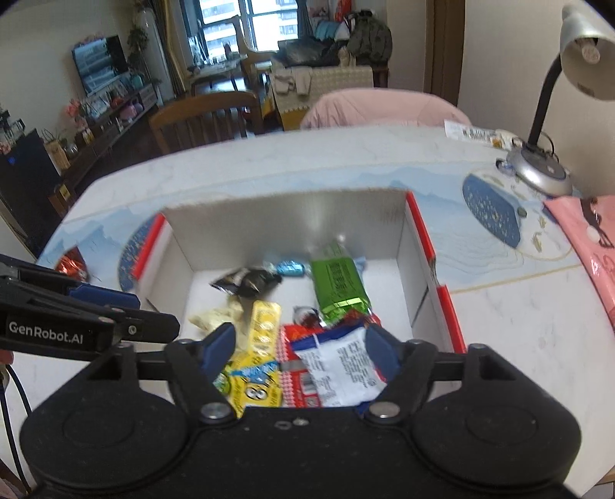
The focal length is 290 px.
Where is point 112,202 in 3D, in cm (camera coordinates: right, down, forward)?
(-43.4, -13.7, 54.3)

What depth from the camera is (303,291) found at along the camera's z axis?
0.338 metres

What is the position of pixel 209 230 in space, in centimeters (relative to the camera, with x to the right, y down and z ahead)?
(-10.7, -3.7, 32.0)

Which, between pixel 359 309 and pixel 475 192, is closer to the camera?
pixel 359 309

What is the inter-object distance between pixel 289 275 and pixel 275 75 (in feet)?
5.801

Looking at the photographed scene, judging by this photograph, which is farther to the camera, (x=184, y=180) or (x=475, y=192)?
(x=184, y=180)

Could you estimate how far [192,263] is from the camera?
0.362 m

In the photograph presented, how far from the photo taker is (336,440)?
4.9cm

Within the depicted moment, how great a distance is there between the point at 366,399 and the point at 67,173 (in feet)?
9.437

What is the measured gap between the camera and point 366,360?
0.218 m

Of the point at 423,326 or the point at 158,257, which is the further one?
the point at 158,257

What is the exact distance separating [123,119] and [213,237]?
3.717 meters

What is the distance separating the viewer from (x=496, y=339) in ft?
0.863

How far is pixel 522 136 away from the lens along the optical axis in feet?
2.039

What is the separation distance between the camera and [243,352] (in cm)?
26.0

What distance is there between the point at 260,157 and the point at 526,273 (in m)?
0.521

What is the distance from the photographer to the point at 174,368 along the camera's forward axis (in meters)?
0.072
